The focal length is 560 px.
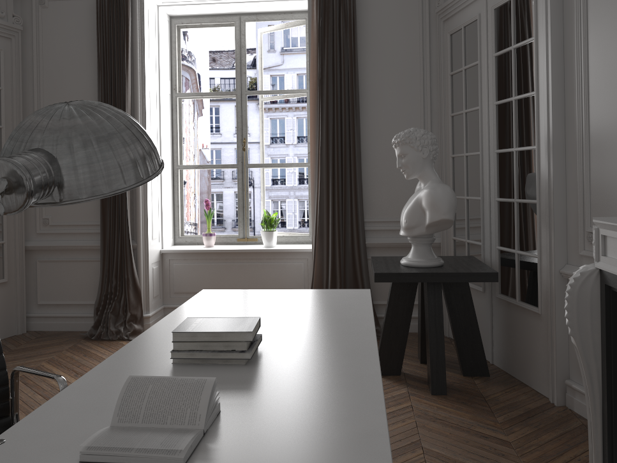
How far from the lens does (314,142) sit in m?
4.80

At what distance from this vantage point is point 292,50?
27.3ft

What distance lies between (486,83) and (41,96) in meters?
3.88

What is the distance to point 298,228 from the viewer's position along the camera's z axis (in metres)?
8.58

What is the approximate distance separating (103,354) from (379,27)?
352 centimetres

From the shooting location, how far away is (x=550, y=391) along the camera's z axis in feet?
11.2

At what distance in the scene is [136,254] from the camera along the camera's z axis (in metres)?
5.11

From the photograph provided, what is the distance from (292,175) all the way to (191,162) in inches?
60.4

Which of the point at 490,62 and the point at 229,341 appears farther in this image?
the point at 490,62

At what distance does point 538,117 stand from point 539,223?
2.09ft

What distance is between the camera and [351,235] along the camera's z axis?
4861mm

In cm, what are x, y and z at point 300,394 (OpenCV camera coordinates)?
(-2, 44, 156)

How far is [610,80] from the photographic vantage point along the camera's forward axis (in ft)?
9.29

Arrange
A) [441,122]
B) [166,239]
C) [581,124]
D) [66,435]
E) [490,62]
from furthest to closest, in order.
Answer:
[166,239]
[441,122]
[490,62]
[581,124]
[66,435]

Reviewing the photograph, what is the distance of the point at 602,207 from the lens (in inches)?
117

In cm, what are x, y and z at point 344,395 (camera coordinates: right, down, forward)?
(10, 44, 155)

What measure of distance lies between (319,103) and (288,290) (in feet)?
7.26

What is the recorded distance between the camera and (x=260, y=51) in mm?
6007

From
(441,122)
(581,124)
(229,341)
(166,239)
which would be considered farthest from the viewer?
(166,239)

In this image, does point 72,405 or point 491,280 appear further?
point 491,280

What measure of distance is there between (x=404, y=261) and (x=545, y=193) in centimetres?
97

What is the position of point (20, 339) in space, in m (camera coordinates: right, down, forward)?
(-2.48, 0.92, 4.98)

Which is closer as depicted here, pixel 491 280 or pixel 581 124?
pixel 581 124
